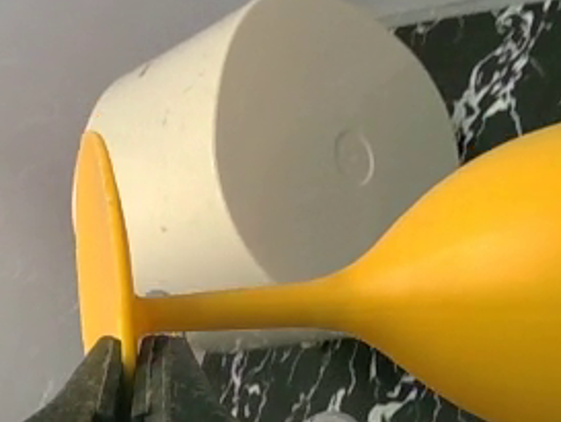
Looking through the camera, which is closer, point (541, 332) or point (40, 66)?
point (541, 332)

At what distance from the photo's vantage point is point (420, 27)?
0.75 m

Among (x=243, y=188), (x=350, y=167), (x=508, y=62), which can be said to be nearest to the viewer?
(x=243, y=188)

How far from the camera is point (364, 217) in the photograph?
0.54 m

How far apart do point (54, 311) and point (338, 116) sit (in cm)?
37.2

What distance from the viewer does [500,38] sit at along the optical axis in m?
0.67

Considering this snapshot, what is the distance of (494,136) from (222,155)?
10.23 inches

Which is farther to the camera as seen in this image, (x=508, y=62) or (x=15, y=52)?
(x=15, y=52)

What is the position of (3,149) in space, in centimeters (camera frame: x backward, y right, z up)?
(-72.2, -25.5, 5.7)

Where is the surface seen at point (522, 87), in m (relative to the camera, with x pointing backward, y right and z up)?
(-0.638, 0.180, 0.092)

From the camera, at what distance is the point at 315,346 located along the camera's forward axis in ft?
2.32

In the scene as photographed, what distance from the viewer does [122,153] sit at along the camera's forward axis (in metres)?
0.54

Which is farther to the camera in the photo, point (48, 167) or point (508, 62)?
point (48, 167)

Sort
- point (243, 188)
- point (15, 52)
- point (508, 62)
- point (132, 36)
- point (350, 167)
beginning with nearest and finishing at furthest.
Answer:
point (243, 188) → point (350, 167) → point (508, 62) → point (15, 52) → point (132, 36)

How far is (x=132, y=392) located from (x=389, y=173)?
0.47 meters

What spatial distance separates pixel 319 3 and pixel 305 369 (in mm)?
315

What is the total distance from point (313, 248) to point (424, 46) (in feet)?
1.01

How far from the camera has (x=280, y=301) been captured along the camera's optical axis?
0.16 meters

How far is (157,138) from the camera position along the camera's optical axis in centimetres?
51.0

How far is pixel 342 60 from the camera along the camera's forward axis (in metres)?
0.56

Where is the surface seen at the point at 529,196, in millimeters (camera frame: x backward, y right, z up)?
(-142, 41, 2)

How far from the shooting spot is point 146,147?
0.52 m

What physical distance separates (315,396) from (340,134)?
25.1cm
